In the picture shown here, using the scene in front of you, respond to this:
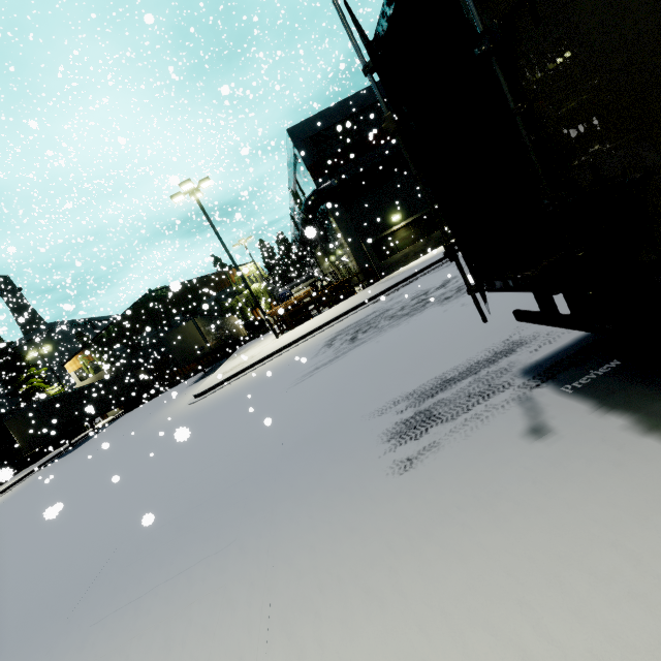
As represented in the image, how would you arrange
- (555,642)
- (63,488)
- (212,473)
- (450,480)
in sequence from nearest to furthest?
(555,642) → (450,480) → (212,473) → (63,488)

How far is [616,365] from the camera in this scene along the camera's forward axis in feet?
10.8

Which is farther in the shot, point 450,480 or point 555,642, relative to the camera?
point 450,480

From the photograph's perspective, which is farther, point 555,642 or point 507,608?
point 507,608

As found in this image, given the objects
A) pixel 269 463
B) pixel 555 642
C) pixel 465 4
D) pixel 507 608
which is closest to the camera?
pixel 555 642

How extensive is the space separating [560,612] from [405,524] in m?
1.21

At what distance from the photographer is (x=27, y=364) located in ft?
115

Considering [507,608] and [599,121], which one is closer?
[599,121]

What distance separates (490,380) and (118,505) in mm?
7945

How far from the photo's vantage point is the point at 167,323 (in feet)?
124

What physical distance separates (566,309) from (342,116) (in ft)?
67.8

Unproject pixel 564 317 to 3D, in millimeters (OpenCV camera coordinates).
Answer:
(2115, -117, 2988)

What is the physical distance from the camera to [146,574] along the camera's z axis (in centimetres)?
411

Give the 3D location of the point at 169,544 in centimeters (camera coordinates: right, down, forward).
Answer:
(-219, 292, 450)

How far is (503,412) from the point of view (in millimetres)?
3475

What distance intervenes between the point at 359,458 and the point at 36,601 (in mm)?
5485

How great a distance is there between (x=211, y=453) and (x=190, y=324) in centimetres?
1796

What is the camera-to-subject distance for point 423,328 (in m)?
7.67

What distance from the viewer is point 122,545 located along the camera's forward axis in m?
5.23

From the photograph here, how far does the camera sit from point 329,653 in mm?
2158

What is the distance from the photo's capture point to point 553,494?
7.84 ft

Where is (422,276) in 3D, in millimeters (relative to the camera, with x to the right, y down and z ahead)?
(4302, -2524, 15383)

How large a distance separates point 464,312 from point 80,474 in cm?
1559
